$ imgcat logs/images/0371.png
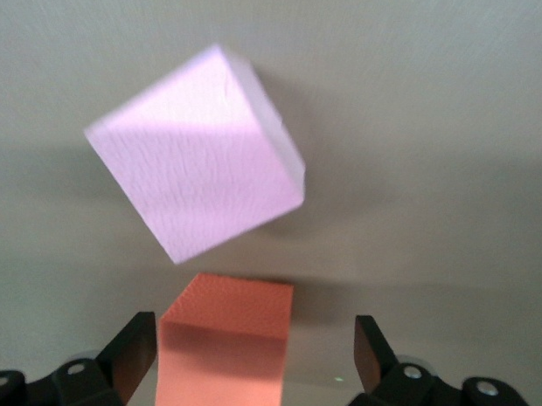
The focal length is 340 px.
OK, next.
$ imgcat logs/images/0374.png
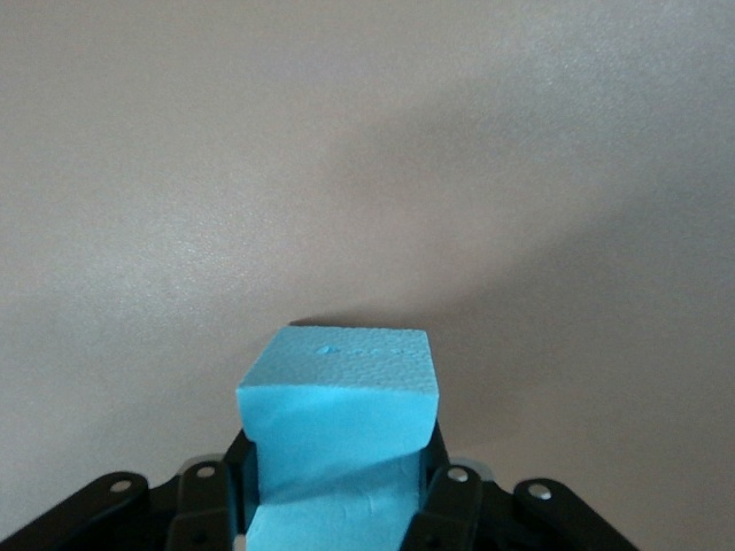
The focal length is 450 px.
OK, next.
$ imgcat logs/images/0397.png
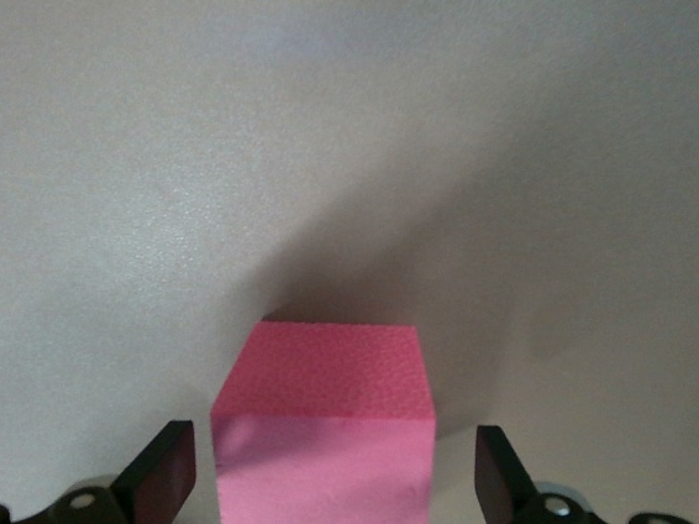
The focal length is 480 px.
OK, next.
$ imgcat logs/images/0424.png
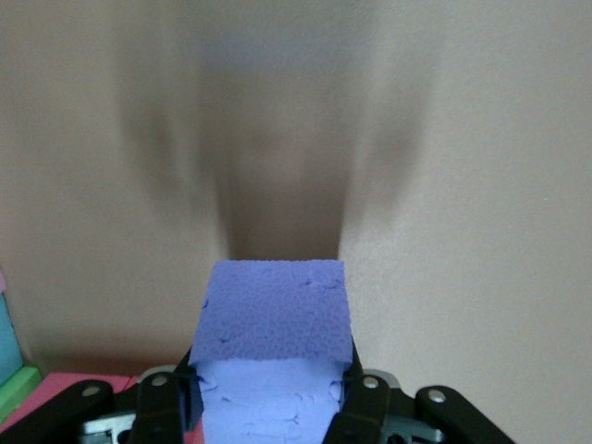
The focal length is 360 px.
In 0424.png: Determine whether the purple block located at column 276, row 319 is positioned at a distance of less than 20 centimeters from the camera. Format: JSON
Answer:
{"result": true}
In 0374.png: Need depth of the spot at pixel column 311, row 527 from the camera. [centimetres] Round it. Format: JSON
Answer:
{"result_cm": 14}
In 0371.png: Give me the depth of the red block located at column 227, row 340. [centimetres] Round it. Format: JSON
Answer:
{"result_cm": 15}
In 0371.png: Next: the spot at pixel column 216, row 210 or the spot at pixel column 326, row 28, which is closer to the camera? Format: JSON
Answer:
{"result": "spot at pixel column 216, row 210"}
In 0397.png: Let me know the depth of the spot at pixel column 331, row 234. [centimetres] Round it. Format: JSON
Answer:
{"result_cm": 17}
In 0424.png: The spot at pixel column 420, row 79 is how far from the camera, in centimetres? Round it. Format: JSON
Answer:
{"result_cm": 16}
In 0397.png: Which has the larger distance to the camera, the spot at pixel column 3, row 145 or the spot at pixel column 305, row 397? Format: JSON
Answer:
{"result": "spot at pixel column 3, row 145"}
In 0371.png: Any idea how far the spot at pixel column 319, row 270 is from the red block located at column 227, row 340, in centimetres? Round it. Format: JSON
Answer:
{"result_cm": 7}
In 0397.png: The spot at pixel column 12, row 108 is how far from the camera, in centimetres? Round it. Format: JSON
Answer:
{"result_cm": 16}
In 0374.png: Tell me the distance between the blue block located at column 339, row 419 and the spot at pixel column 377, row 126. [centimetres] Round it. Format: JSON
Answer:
{"result_cm": 11}
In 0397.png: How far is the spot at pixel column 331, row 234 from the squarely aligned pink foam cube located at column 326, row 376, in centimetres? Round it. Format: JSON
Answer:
{"result_cm": 5}
